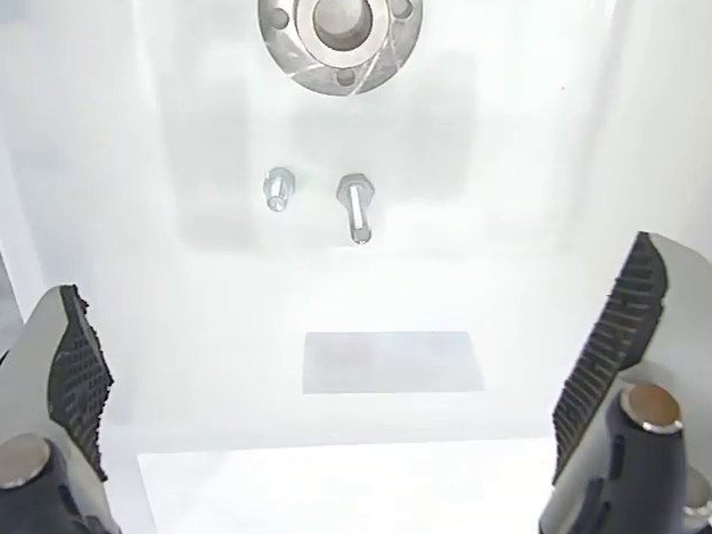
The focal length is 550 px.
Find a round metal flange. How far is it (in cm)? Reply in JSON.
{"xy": [341, 2], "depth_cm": 17.0}
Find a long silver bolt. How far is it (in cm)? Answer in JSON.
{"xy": [356, 190], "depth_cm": 22.0}
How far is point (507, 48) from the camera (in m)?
0.200
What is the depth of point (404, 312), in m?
0.260
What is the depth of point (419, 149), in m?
0.218
